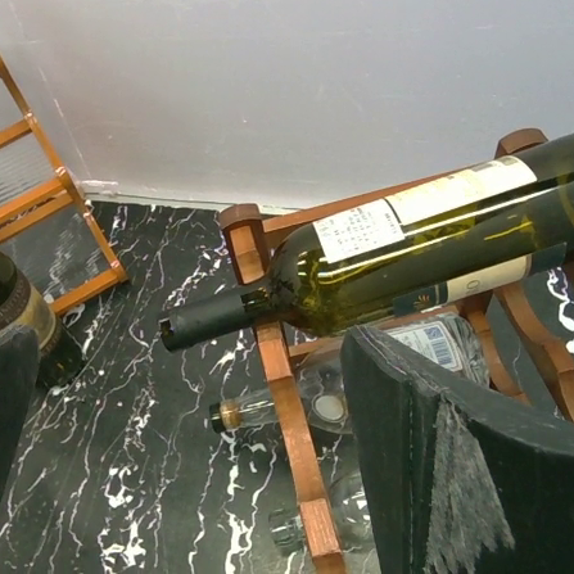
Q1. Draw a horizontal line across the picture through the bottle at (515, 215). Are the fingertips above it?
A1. No.

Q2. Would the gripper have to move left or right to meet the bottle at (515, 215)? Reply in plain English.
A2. My answer: right.

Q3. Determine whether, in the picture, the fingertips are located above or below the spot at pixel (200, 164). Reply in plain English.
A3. In the picture, the fingertips are below the spot at pixel (200, 164).

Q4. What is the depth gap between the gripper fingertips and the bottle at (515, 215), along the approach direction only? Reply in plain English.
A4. I'd say 13.8 cm.

